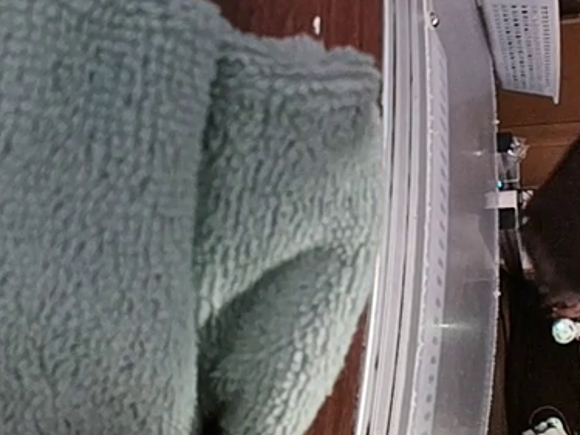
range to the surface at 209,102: 68 mm
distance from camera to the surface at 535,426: 830 mm
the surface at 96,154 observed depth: 53 mm
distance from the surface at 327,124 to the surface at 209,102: 20 mm
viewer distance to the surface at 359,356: 188 mm
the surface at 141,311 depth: 62 mm
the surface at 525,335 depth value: 869 mm
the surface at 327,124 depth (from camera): 79 mm
